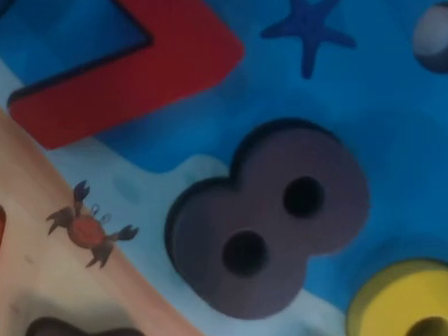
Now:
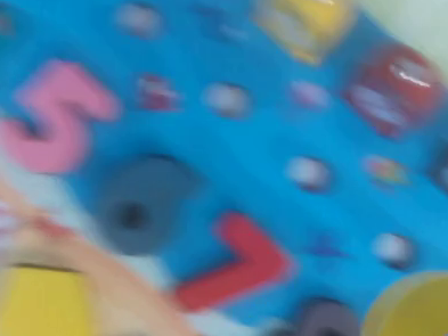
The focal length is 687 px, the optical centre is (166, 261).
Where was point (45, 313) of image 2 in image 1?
out of view
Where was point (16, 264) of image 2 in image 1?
out of view
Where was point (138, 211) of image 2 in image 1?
out of view
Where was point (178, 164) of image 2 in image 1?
out of view
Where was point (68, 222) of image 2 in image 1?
out of view
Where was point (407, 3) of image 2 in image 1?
out of view
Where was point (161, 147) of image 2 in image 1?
out of view
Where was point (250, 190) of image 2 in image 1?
out of view
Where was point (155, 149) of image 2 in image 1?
out of view
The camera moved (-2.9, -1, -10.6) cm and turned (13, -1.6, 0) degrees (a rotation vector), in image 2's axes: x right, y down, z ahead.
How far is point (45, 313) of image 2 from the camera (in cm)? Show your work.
In image 1: out of view, so can't triangulate
Estimated depth: about 23.8 cm
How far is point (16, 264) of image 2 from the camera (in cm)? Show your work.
In image 1: out of view, so can't triangulate
Estimated depth: about 23.9 cm
